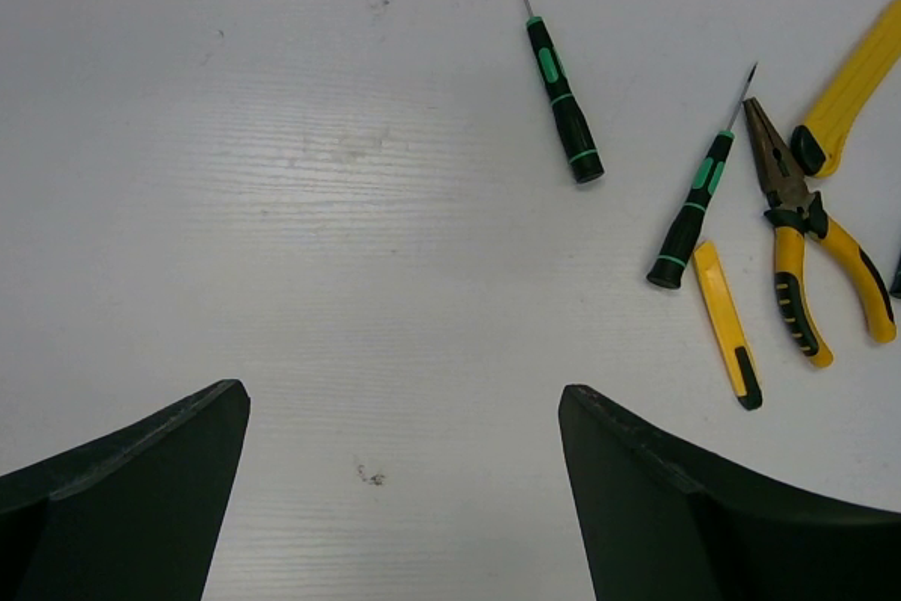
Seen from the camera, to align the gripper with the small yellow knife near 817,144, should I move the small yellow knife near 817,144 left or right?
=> left
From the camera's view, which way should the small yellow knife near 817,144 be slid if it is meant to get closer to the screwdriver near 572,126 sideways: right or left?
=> left
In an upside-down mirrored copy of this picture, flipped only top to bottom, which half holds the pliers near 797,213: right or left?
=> right
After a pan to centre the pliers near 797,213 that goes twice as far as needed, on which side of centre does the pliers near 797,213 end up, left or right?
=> left
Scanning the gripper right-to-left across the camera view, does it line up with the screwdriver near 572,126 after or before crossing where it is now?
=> before
